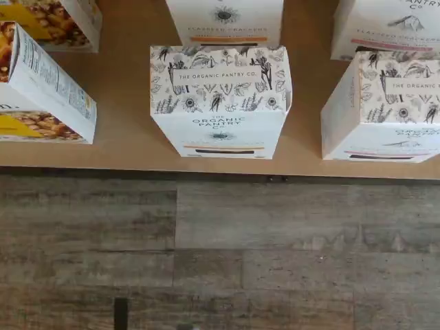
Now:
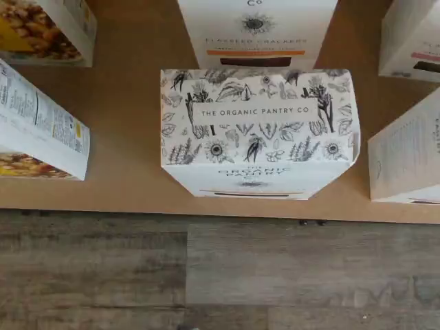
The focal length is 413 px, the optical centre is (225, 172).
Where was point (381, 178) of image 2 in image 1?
[327, 138]
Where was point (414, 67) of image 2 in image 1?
[356, 50]
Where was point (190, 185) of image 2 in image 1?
[175, 140]
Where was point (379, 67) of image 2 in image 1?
[331, 53]
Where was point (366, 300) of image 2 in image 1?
[322, 244]
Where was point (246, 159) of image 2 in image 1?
[211, 110]
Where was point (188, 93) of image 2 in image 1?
[170, 62]
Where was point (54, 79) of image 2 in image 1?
[67, 62]
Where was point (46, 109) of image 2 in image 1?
[64, 81]
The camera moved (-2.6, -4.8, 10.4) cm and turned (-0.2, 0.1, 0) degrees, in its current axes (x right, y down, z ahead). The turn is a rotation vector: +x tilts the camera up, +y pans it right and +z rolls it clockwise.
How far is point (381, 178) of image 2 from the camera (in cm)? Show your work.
In image 1: (327, 138)
Lens distortion: small
With the camera's turn undone = (327, 138) rotated by (0.2, -0.1, 0) degrees = (326, 137)
Shift in x = 326 - 381 = -55 px
Pixels from centre = 326 - 225 = 101 px
Depth = (focal length * move right - pixels from centre * move ahead) / shift = (413 * (-2.6) - 101 * 10.4) / (-55) = (-1073.8 - 1050.4) / (-55) = -2124.2 / (-55) = 38.6 cm
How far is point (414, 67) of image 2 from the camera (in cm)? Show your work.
In image 1: (356, 50)
Lens distortion: small
With the camera's turn undone = (356, 50) rotated by (0.2, -0.1, 0) degrees = (355, 48)
Shift in x = 355 - 414 = -59 px
Pixels from centre = 355 - 225 = 130 px
Depth = (focal length * move right - pixels from centre * move ahead) / shift = (413 * (-2.6) - 130 * 10.4) / (-59) = (-1073.8 - 1352) / (-59) = -2425.8 / (-59) = 41.1 cm
